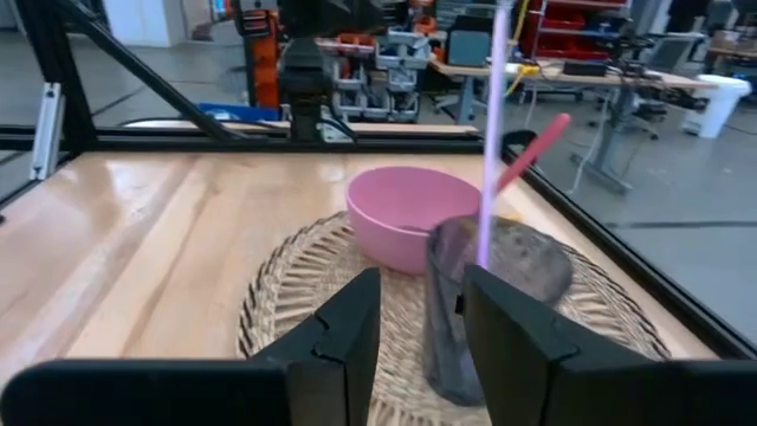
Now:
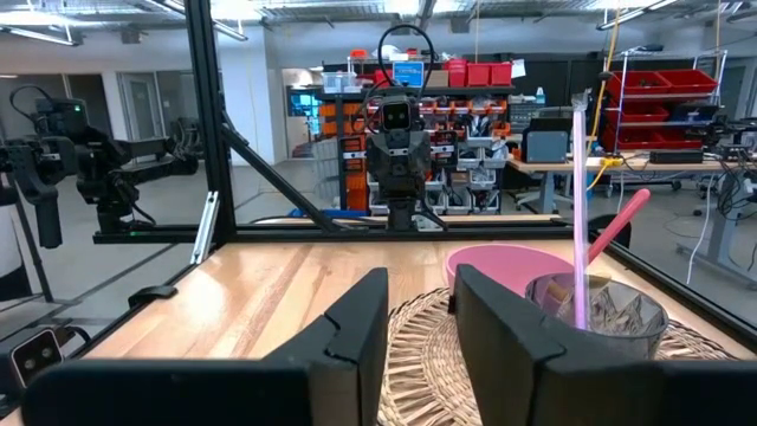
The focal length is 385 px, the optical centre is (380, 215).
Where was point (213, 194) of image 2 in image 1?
[52, 87]
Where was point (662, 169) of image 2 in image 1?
[571, 81]
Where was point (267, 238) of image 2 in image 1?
[139, 146]
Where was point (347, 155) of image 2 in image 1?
[253, 42]
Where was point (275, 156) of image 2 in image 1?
[169, 37]
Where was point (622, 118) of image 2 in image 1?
[543, 23]
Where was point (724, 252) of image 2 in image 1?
[607, 161]
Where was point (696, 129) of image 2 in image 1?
[605, 41]
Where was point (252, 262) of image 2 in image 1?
[117, 178]
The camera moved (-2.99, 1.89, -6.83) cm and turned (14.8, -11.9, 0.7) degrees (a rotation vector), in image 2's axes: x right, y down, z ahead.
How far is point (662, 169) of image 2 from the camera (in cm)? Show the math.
In image 1: (571, 81)
Lens distortion: small
With the camera's turn undone = (571, 81) rotated by (-14.8, 11.9, -0.7) degrees = (667, 172)
Parallax in x = 667 - 662 = 5 px, too small to triangulate
Depth ≈ 215.4 cm
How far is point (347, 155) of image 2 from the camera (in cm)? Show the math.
In image 1: (253, 42)
Lens distortion: small
With the camera's turn undone = (253, 42) rotated by (-14.8, 11.9, -0.7) degrees = (342, 157)
Parallax in x = 342 - 347 = -5 px, too small to triangulate
Depth ≈ 270.1 cm
